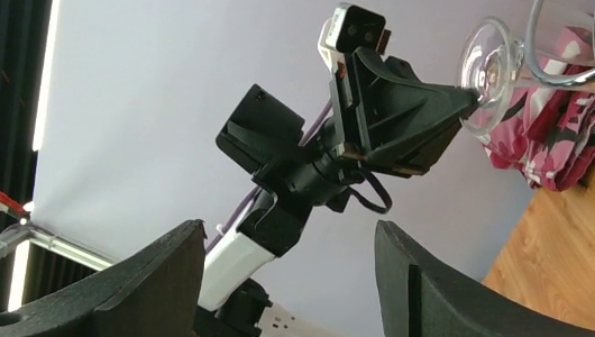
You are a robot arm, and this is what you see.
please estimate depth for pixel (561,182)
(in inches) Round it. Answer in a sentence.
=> The camera sees pixel (561,182) at a depth of 26 in.
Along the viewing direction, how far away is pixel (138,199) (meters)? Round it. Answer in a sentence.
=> Measured from the camera, pixel (138,199) is 1.03 m away.
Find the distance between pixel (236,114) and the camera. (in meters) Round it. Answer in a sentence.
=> The z-distance from the camera to pixel (236,114) is 0.42 m.
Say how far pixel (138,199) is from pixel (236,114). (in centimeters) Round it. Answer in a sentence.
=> The straight-line distance between pixel (138,199) and pixel (236,114) is 68 cm.
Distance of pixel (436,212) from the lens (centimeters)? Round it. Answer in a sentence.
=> The camera is separated from pixel (436,212) by 91 cm.
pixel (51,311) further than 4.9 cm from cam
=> Yep.
